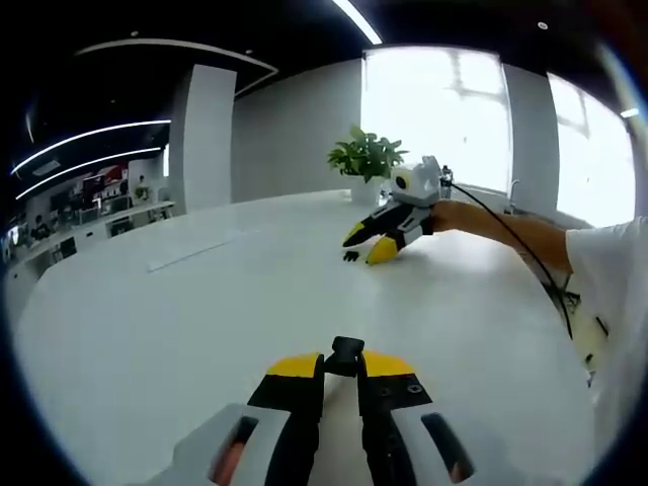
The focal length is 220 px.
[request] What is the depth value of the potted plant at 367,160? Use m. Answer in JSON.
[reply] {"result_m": 0.863}
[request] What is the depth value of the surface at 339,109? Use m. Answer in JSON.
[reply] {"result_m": 2.192}
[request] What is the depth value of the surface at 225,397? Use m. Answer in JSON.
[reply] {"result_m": 0.106}
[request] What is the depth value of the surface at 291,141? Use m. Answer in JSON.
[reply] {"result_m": 2.660}
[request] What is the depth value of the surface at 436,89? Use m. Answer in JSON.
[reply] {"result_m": 1.604}
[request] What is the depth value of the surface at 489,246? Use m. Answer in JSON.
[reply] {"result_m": 0.413}
